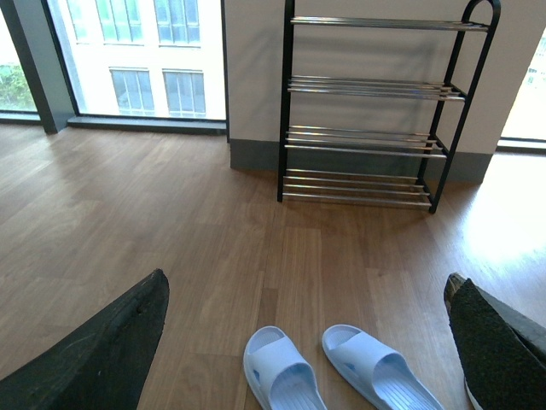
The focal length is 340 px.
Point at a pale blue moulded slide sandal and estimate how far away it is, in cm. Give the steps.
Position in the image: (374, 367)
Endpoints: (361, 393), (399, 354)
Apparent size = √((399 - 361)² + (393 - 354)²) = 54 px
True size ≈ 9.4 cm
Depth = focal length × true size / apparent size = 340 × 9.4 / 54 = 59.2 cm
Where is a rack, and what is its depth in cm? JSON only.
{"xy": [300, 184], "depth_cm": 120.2}
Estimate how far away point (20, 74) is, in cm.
169.3
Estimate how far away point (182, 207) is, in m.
1.059
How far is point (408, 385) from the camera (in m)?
0.575
